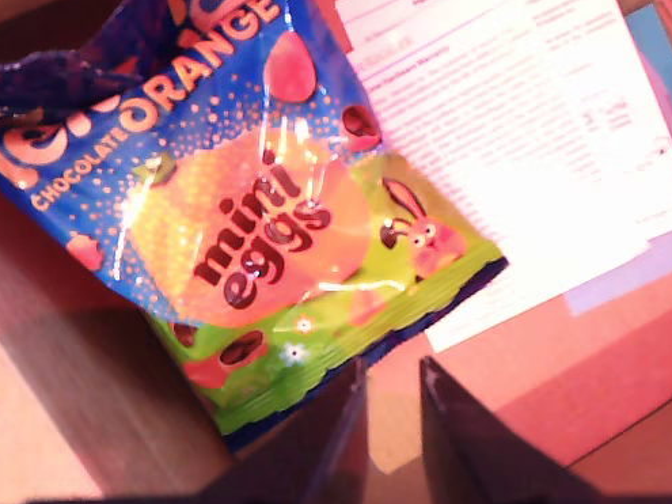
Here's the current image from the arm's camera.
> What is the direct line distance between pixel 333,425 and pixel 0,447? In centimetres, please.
9.4 centimetres.
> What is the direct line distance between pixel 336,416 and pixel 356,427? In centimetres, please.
1.0 centimetres.
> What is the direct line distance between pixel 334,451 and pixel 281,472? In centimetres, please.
1.1 centimetres.
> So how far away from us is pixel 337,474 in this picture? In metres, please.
0.096 metres.
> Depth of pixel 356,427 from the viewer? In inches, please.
4.4 inches.
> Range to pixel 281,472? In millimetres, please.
86 millimetres.
